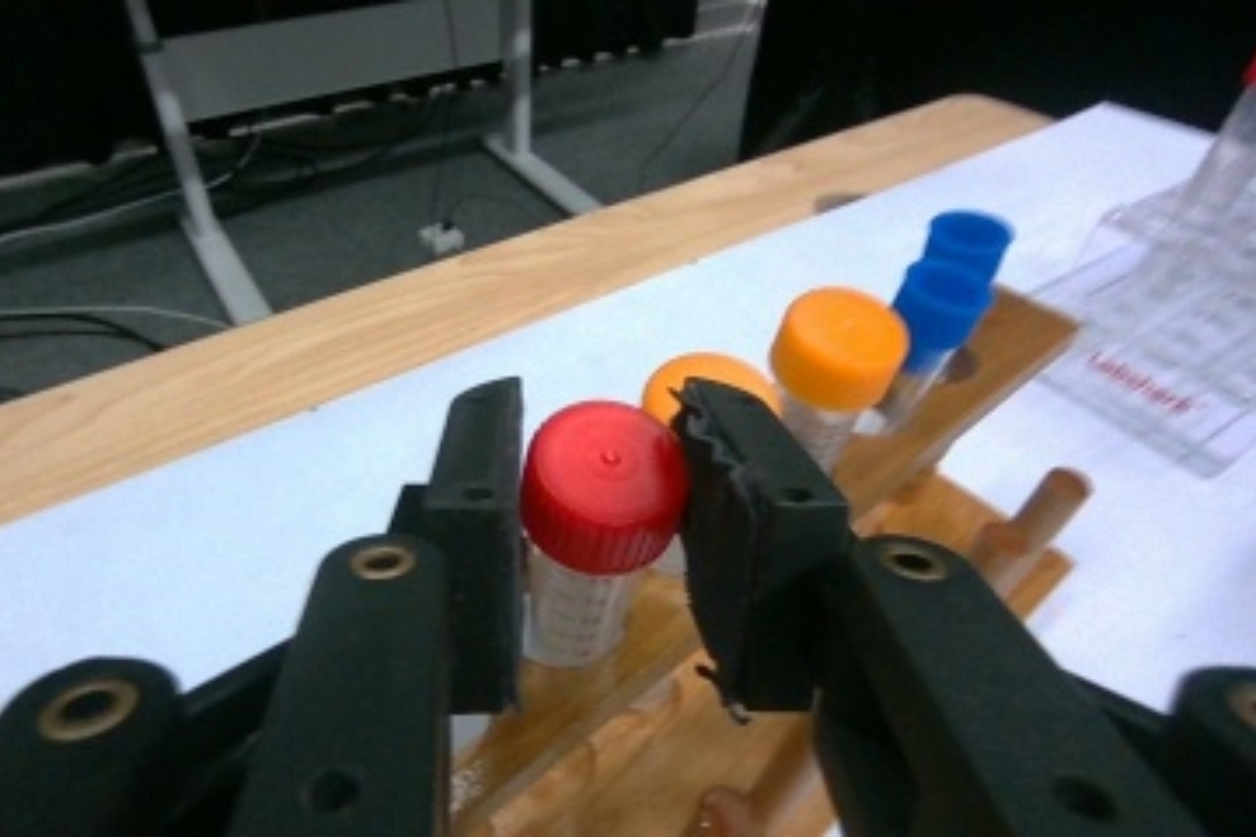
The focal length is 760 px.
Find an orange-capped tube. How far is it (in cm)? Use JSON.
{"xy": [842, 343], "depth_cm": 12.5}
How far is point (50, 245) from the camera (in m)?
1.58
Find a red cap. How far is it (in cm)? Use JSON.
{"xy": [605, 486], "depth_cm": 8.5}
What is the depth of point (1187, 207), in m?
0.28
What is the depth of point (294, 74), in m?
1.52
